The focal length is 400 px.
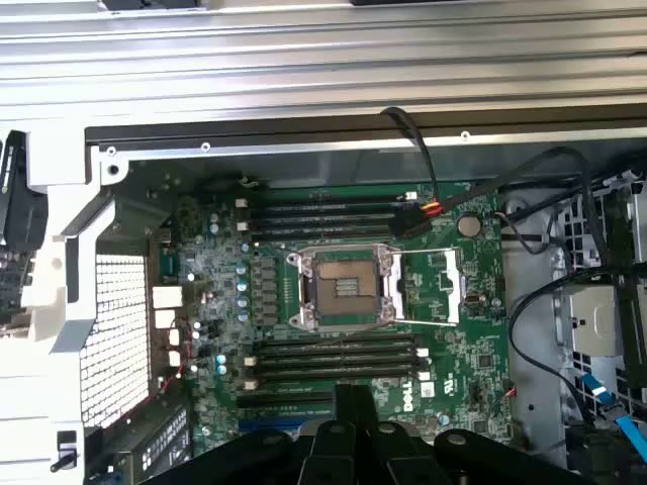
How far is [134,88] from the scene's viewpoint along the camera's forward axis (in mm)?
384

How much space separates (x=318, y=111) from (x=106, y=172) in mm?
222

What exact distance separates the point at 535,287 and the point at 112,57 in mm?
462

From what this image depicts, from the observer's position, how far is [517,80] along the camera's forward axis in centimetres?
38.0

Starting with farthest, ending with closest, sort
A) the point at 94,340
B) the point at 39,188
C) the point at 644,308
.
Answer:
the point at 644,308 → the point at 94,340 → the point at 39,188

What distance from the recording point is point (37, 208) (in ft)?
1.087

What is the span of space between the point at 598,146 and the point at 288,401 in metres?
0.302

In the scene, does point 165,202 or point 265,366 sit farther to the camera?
point 265,366

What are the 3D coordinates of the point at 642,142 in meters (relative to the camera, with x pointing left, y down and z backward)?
(-0.187, -0.061, -0.230)

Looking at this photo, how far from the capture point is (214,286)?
360 millimetres

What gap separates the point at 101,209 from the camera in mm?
225

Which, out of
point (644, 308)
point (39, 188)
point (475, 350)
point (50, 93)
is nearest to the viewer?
point (39, 188)

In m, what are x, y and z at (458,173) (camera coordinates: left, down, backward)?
(-0.107, -0.058, -0.313)

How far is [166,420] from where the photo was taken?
300 millimetres

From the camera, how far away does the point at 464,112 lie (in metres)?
0.215

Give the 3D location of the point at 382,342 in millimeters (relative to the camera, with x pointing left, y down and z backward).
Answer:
(-54, 85, -356)

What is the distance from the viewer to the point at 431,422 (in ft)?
1.163

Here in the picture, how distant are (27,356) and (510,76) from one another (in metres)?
0.534

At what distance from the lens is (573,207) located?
0.354m

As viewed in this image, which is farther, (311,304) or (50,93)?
(50,93)

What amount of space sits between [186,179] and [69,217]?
10.4cm

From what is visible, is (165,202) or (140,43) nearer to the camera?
(165,202)

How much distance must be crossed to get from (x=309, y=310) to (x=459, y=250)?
0.146 m
